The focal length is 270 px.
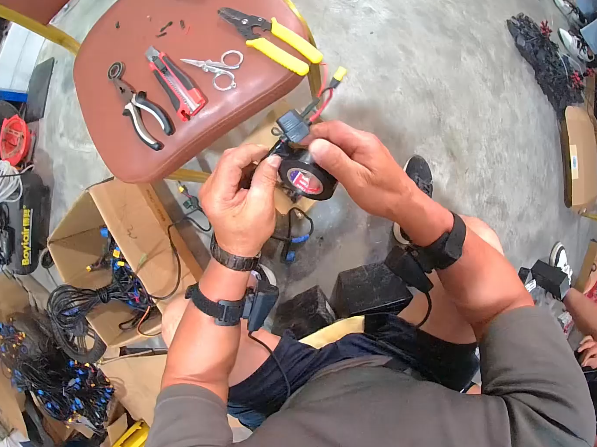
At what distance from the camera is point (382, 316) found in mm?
515

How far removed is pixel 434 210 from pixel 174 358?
0.361 metres

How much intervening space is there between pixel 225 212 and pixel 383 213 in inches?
6.13

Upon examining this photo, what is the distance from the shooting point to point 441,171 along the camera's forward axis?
2.468ft

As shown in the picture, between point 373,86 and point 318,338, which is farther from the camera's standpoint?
point 373,86

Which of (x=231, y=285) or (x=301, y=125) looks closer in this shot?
(x=301, y=125)

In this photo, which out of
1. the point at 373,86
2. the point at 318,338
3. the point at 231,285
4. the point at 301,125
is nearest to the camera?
the point at 301,125

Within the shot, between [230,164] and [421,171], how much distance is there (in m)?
0.644

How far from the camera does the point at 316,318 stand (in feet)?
2.154

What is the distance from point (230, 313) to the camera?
11.88 inches

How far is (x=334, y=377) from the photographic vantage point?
1.201 ft

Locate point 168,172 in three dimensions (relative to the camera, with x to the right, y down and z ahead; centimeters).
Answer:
(-19.6, -7.7, 36.5)

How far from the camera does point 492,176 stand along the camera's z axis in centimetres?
74.0

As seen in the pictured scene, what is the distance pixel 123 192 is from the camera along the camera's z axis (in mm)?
606

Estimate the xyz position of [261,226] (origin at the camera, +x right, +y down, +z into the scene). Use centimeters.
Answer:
(-3.7, 0.3, 27.0)

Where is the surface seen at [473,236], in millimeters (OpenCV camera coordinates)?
(203, 16, 261)

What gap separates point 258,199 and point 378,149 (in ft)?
0.428

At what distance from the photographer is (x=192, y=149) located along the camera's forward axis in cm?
34.7

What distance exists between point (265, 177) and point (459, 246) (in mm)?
223

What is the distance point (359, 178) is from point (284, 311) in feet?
1.991

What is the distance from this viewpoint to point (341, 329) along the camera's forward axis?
1.858 feet

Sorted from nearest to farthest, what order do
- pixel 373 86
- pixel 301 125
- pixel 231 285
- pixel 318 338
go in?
pixel 301 125, pixel 231 285, pixel 318 338, pixel 373 86

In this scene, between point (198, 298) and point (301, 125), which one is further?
point (198, 298)
